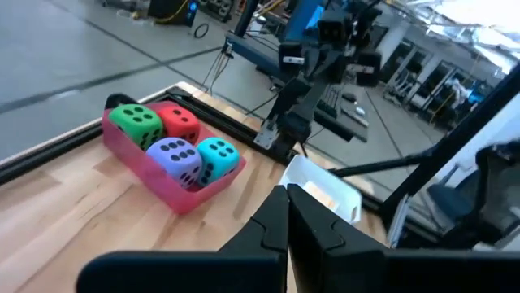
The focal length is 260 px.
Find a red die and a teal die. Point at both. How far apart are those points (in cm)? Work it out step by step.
Red die: pixel (181, 123), depth ≈ 55.7 cm
Teal die: pixel (217, 150), depth ≈ 53.5 cm
Difference in the image plane ≈ 9.9 cm
Depth difference = 55.7 - 53.5 = 2.2 cm
Total distance = √(difference in the image plane² + depth difference²) = √(9.9² + 2.2²) = 10.1 cm
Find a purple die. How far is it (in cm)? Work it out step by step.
Location: (174, 153)
Edge pixels: (159, 140), (198, 176)
Size in the image = √((198 - 159)² + (176 - 140)²) = 53 px
Actual size ≈ 9.8 cm
Distance = focal length · actual size / size in the image = 260 · 9.8 / 53 = 48.1 cm
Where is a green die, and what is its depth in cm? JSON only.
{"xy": [138, 121], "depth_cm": 50.6}
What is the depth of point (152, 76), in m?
2.843
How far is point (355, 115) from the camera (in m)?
1.319
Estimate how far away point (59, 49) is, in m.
2.449
